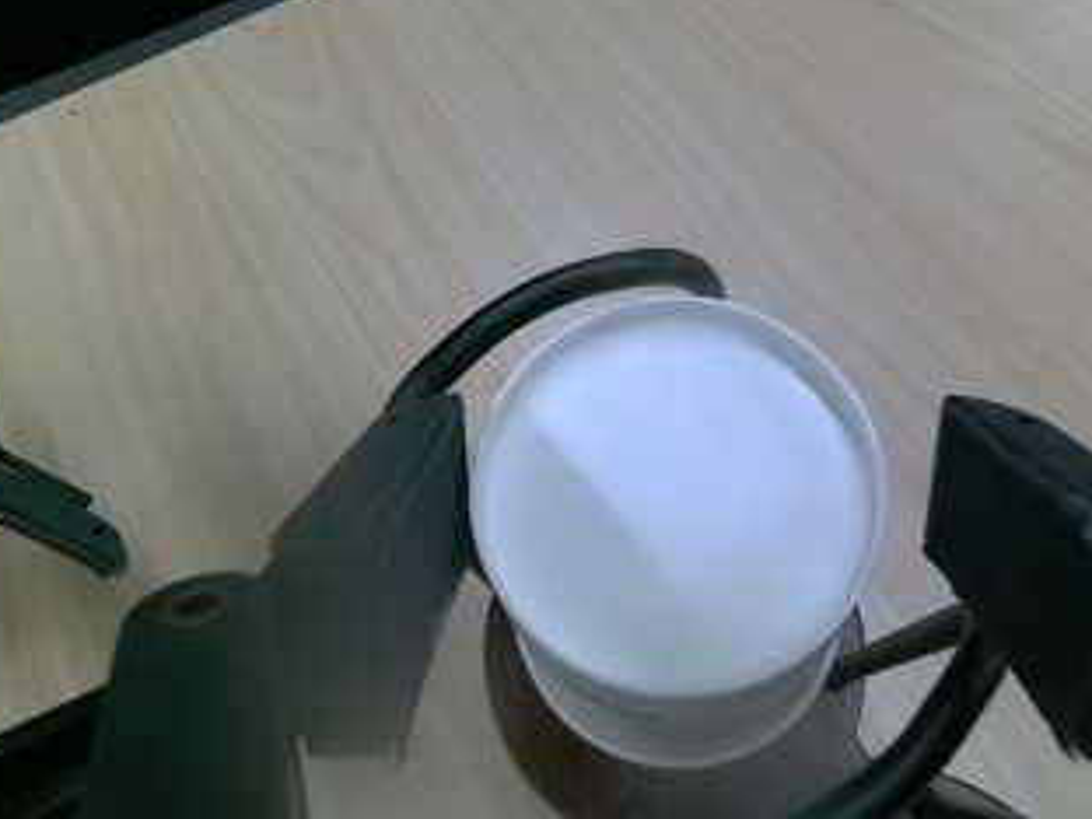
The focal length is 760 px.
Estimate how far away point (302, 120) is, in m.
0.322
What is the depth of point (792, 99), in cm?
31.4
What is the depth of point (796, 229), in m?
0.287
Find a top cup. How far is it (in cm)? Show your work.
Location: (680, 505)
Edge pixels: (478, 449), (854, 601)
Span in pixels = sqrt((854 - 478)^2 + (601 - 449)^2) = 406 px
True span: about 5.2 cm
Distance from the camera = focal length * true span / span in pixels = 760 * 5.2 / 406 = 9.7 cm
